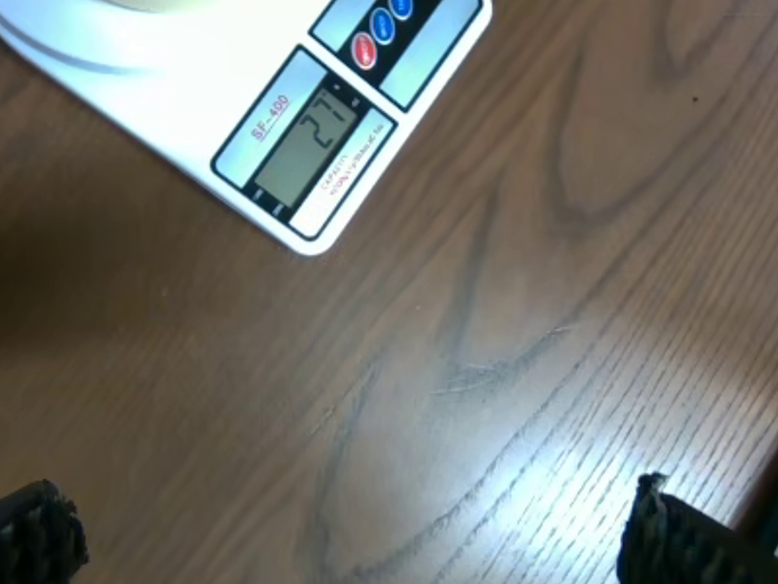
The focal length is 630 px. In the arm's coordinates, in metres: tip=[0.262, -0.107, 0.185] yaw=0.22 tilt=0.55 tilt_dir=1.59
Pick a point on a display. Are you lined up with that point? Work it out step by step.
Display: pixel (319, 129)
Spot straight below the gripper: (302, 412)
Error right in the image ≈ 0.005 m
Error up in the image ≈ 0.124 m
Image right, in the arm's axes = (cos(yaw), sin(yaw)) = (cos(0.22), sin(0.22)) = (0.976, 0.218)
Image up, in the arm's axes = (-sin(yaw), cos(yaw)) = (-0.218, 0.976)
Move = error right × image right + error up × image up = 0.005 × (0.976, 0.218) + 0.124 × (-0.218, 0.976) = (-0.022, 0.122) m
Goal = tip + move = (0.262, -0.107) + (-0.022, 0.122) = (0.240, 0.015) m
Distance to move = √((-0.022)² + 0.122²) = 0.124 m
Lined up (within 0.02 m)? 0.124 ≥ 0.02, so no
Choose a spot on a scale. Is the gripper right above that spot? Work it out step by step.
Scale: pixel (277, 86)
Spot straight below the gripper: (302, 412)
Error right in the image ≈ -0.013 m
Error up in the image ≈ 0.141 m
Image right, in the arm's axes = (cos(yaw), sin(yaw)) = (cos(0.22), sin(0.22)) = (0.976, 0.218)
Image up, in the arm's axes = (-sin(yaw), cos(yaw)) = (-0.218, 0.976)
Move = error right × image right + error up × image up = -0.013 × (0.976, 0.218) + 0.141 × (-0.218, 0.976) = (-0.043, 0.135) m
Goal = tip + move = (0.262, -0.107) + (-0.043, 0.135) = (0.219, 0.028) m
Distance to move = √((-0.043)² + 0.135²) = 0.142 m
Lined up (within 0.02 m)? 0.142 ≥ 0.02, so no
